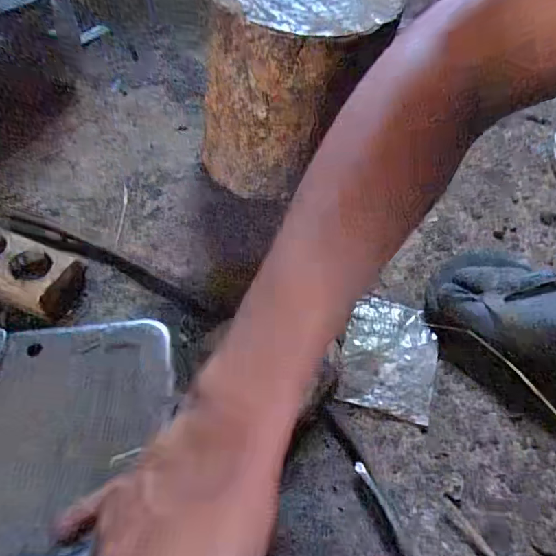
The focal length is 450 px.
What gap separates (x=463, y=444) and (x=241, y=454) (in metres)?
0.244

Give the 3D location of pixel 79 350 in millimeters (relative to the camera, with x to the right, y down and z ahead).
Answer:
(-156, 57, 352)

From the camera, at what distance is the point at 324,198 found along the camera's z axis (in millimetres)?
257

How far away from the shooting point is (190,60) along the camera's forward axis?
0.718m

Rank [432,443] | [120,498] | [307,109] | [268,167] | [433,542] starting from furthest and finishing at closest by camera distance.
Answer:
[268,167] > [307,109] > [432,443] > [433,542] > [120,498]

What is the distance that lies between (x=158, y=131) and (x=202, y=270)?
0.248 metres

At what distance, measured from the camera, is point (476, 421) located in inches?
15.70

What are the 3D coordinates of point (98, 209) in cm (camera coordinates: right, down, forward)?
(-21.1, -8.0, 52.8)

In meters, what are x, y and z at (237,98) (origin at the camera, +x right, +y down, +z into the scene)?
(-0.041, -0.182, 0.454)

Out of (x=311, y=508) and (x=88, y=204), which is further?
(x=88, y=204)

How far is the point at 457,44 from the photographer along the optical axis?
241 millimetres

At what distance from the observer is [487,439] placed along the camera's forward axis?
39.0cm

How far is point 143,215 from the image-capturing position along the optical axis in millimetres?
521

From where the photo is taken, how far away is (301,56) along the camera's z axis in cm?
39.5

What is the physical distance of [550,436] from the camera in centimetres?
39.1

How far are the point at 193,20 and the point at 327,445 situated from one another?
66.9cm

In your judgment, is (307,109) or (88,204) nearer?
(307,109)

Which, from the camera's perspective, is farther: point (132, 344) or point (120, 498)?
point (132, 344)

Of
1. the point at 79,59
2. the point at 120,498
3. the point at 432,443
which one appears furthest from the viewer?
the point at 79,59

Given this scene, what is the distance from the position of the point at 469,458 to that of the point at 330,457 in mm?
119

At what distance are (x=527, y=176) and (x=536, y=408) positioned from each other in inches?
13.41

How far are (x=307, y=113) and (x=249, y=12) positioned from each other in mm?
102

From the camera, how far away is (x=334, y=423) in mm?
392
